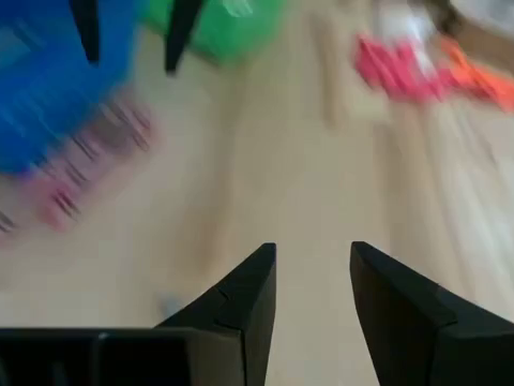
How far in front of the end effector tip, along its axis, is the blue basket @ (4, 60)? 17.2 cm
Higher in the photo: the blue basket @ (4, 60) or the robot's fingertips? the blue basket @ (4, 60)
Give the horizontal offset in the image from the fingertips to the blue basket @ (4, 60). left by 21.5 cm
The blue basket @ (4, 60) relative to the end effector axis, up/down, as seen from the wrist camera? up by 5.9 cm
